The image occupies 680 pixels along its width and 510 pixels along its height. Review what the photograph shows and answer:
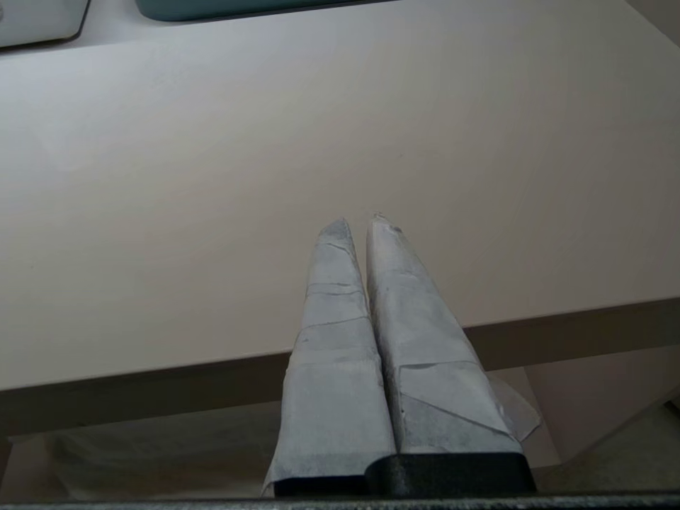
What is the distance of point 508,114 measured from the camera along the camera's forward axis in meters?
0.288

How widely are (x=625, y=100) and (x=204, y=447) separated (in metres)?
0.592

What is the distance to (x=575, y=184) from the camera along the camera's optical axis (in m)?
0.245

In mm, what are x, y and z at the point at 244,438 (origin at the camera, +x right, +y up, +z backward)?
(-128, -244, -601)

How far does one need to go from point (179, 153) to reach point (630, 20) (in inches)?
14.40

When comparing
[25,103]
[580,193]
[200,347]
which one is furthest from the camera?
[25,103]

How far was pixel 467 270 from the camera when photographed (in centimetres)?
21.0

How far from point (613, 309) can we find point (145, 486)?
0.600 metres

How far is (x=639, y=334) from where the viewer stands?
8.46 inches

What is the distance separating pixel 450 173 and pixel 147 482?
0.569m

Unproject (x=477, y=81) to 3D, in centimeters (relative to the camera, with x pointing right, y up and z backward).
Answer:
(9.4, 11.9, -31.4)

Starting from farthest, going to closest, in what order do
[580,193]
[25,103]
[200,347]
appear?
[25,103]
[580,193]
[200,347]

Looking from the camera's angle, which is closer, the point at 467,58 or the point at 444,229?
the point at 444,229

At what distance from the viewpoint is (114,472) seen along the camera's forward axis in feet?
1.909

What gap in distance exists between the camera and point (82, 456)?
0.570 meters

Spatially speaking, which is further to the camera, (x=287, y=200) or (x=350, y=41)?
(x=350, y=41)

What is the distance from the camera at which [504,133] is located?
0.275 meters

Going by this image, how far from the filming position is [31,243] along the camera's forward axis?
23.1 centimetres

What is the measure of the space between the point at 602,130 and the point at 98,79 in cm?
35.1

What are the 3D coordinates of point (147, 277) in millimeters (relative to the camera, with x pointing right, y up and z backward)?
(-91, -11, -213)

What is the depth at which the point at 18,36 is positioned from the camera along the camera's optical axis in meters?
0.369

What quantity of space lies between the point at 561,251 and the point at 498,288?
0.130 ft
